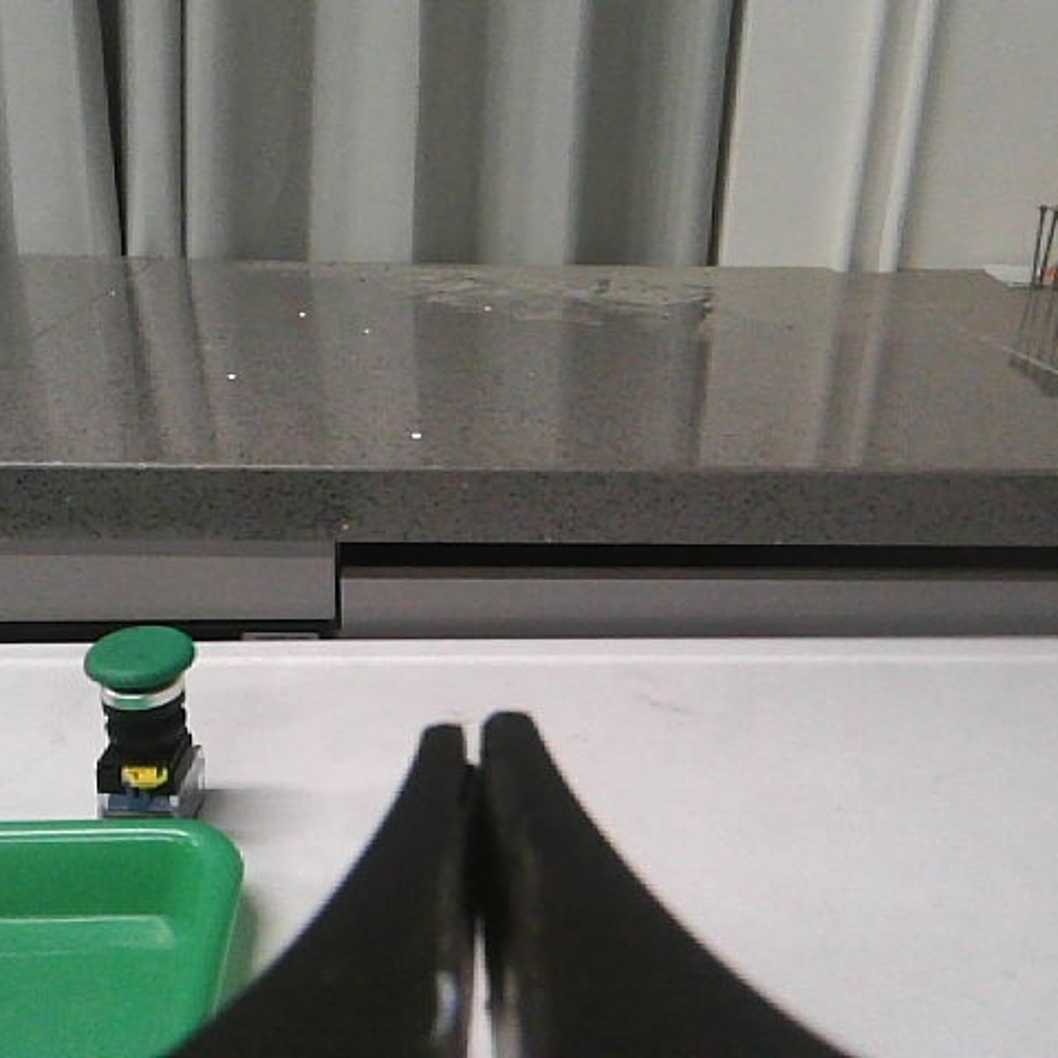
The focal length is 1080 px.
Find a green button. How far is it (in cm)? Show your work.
Pixel: (148, 655)
Endpoints: (87, 659), (192, 659)
Apparent size = 192 - 87 = 105 px
Physical size ~ 3.7 cm
Distance from the camera = focal length * physical size / apparent size = 1080 * 3.7 / 105 = 38.1 cm
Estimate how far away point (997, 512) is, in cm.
54.2
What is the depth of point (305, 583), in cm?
55.7
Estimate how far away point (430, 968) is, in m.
0.07
